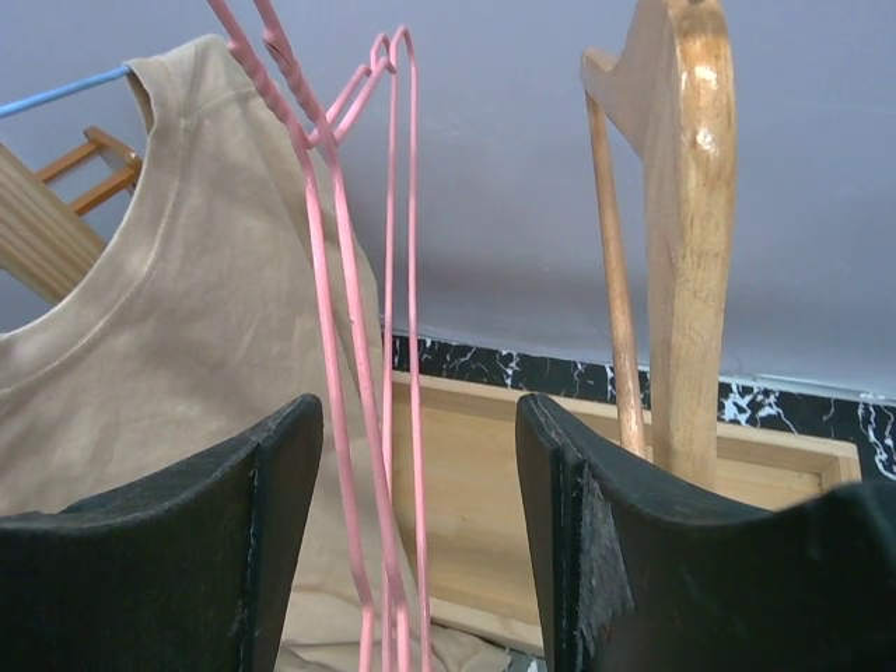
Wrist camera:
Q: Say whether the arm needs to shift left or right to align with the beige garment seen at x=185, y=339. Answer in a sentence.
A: For alignment with the beige garment seen at x=185, y=339, the direction of travel is left.
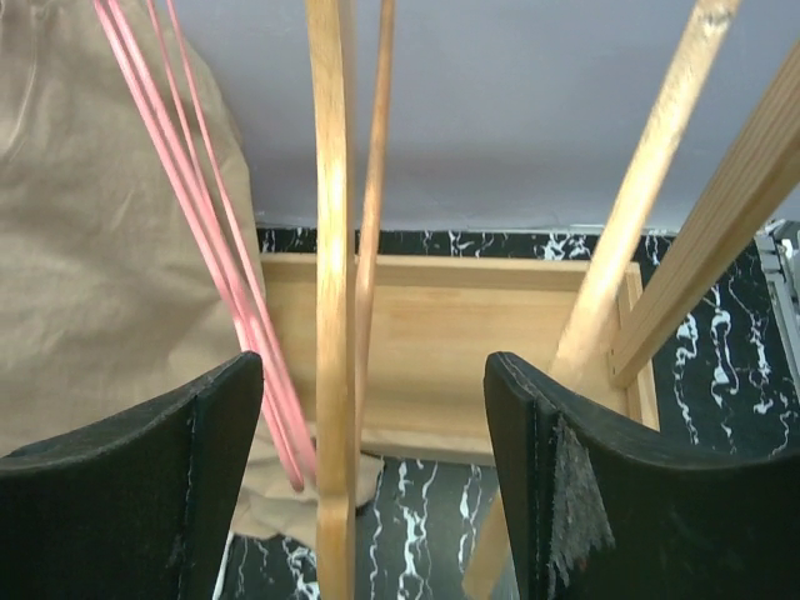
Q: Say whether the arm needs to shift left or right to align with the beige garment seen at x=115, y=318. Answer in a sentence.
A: For alignment with the beige garment seen at x=115, y=318, the direction of travel is left.
